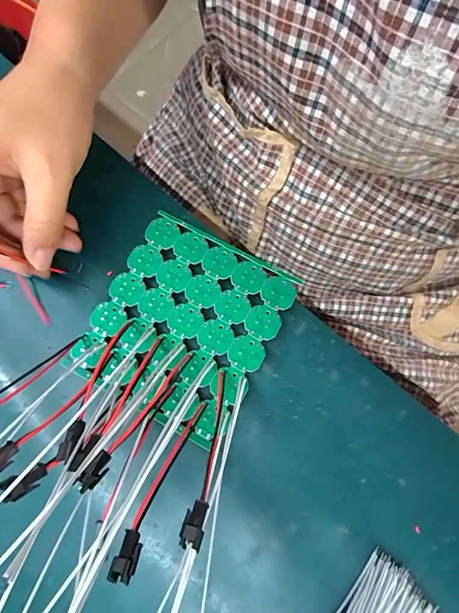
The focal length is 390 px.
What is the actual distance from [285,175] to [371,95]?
0.356ft

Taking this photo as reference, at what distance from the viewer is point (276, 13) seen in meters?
0.183

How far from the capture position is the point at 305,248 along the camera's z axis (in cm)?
30.9

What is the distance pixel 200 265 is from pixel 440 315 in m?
0.216

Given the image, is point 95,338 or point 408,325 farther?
point 408,325

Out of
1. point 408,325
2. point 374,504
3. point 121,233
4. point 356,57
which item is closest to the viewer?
point 356,57

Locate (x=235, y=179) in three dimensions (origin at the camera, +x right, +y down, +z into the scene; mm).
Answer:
(4, -99, 303)

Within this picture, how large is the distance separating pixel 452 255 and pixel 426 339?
3.41 inches

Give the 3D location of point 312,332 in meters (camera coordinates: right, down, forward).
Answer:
(0.054, 0.017, 0.251)

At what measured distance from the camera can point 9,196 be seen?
24.6cm

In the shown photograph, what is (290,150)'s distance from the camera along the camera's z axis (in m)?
0.279

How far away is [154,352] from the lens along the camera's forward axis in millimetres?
241

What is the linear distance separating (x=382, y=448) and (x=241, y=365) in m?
0.099

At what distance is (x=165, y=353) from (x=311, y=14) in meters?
0.192

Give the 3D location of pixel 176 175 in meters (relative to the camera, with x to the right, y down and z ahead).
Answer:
(-0.049, -0.121, 0.360)

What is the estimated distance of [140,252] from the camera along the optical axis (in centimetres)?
25.7

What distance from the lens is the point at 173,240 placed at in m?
0.260

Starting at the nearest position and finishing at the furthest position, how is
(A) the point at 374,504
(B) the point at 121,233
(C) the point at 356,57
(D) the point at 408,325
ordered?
(C) the point at 356,57
(A) the point at 374,504
(B) the point at 121,233
(D) the point at 408,325

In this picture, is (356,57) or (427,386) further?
(427,386)

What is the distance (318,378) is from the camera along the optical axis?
0.803 feet

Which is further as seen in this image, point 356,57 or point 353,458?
point 353,458

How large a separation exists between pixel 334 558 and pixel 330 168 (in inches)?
9.65

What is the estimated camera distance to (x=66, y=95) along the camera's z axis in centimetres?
21.8
